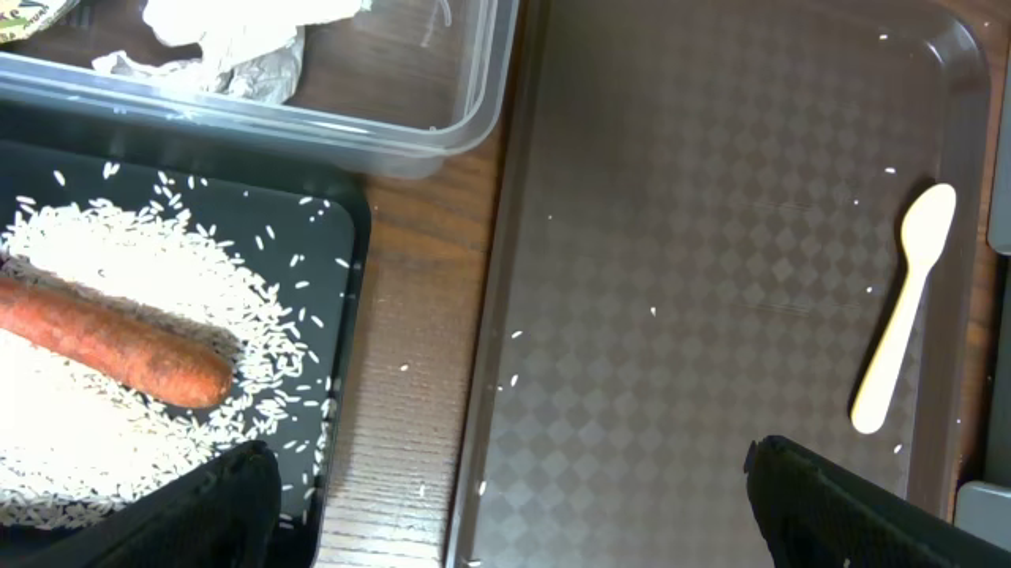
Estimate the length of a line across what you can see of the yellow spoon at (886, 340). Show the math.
Physical size ≈ 16.2 cm
Edges: (857, 430), (939, 184)
Apparent size = √((939 − 857)² + (430 − 184)²) = 259 px
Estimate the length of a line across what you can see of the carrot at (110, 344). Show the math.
Physical size ≈ 2.4 cm
Edges: (101, 370), (122, 314)
Apparent size = √((122 − 101)² + (370 − 314)²) = 60 px
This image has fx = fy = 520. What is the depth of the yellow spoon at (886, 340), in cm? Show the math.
Distance from the camera = focal length × physical size / apparent size = 520 × 16.2 / 259 = 32.5 cm
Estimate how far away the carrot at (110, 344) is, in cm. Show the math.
Distance from the camera = focal length × physical size / apparent size = 520 × 2.4 / 60 = 20.8 cm
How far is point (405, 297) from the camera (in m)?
0.261
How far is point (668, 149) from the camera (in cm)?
29.0
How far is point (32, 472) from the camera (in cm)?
22.5
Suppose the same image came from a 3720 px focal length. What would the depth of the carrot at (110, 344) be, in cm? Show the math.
Distance from the camera = focal length × physical size / apparent size = 3720 × 2.4 / 60 = 148.8 cm
